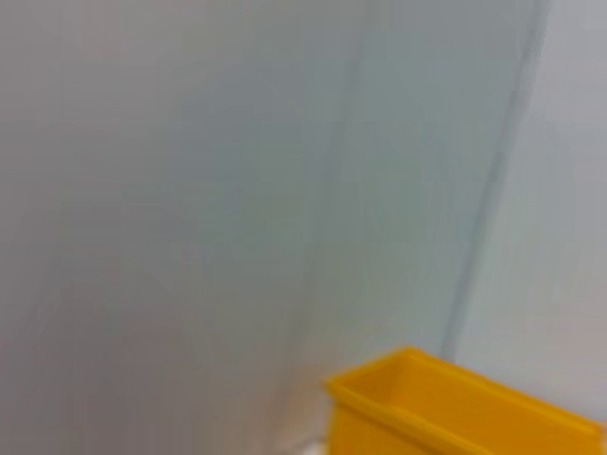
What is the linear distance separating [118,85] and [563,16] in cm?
61.4

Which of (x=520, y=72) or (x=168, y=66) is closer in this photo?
(x=168, y=66)

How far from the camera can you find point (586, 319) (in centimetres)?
75.3

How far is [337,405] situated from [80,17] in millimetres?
429

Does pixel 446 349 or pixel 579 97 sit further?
pixel 446 349

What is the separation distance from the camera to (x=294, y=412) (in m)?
0.620

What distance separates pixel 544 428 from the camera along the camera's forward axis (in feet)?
1.978

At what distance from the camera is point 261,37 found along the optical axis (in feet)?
1.407

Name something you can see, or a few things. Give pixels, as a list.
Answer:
- trash can [455,409]

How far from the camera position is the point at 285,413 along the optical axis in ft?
1.992

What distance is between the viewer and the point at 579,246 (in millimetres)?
754

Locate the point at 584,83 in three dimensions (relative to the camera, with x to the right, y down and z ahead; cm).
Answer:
(36.4, -18.6, 73.9)

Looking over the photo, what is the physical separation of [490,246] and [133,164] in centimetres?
57.5

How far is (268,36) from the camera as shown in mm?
434

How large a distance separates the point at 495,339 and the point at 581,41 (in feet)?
1.352

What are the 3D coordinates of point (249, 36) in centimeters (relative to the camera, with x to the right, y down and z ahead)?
(-3.4, -14.1, 42.1)

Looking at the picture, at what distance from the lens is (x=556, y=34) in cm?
74.3

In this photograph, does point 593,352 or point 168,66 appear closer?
point 168,66
